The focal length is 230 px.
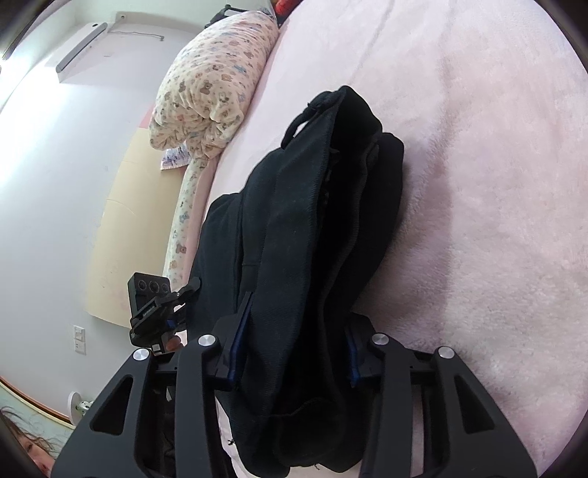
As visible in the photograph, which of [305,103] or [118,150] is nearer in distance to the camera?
[305,103]

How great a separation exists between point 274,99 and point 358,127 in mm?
391

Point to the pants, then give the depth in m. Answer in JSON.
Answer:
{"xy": [312, 228], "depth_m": 0.084}

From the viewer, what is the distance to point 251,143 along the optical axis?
464 millimetres

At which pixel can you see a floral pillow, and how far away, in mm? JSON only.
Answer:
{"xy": [206, 85], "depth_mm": 512}

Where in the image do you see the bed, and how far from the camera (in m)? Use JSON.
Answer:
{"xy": [478, 184], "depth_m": 0.071}

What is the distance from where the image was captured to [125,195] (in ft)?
3.429

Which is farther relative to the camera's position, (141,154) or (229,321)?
(141,154)

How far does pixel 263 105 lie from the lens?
48.0 cm

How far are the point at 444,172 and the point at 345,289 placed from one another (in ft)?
0.241

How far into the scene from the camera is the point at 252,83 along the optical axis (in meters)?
0.597

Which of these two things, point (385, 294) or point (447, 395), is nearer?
point (447, 395)

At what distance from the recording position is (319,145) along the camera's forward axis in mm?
91

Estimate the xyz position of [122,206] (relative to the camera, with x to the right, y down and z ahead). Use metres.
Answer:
(-0.996, -0.191, 1.031)

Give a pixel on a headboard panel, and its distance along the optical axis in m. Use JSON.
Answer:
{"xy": [118, 221], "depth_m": 1.009}

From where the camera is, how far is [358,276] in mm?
99

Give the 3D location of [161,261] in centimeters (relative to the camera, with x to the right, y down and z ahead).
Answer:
(-73.8, 12.6, 110.3)

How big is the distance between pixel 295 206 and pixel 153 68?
2250 mm

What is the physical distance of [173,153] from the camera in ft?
3.615

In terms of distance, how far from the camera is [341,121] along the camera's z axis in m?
0.101

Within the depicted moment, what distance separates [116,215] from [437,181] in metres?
1.433
